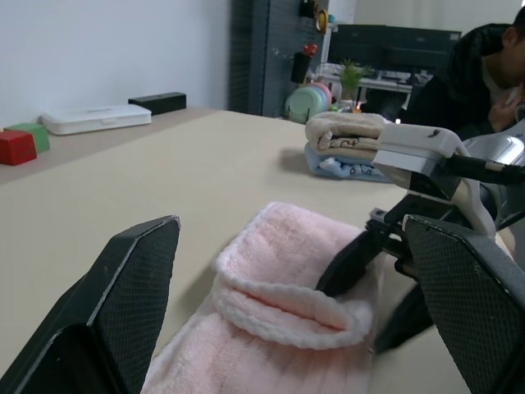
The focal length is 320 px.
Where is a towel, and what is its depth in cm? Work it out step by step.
Pixel: (345, 167)
Edge pixels: (343, 178), (349, 157)
Span in the image = √((349 - 343)² + (178 - 157)²) = 22 px
Real span ≈ 3.5 cm
Distance from the camera = focal length × real span / span in the image = 320 × 3.5 / 22 = 50.9 cm
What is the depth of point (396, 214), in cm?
22.9
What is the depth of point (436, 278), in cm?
8.3
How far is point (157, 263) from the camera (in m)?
0.083
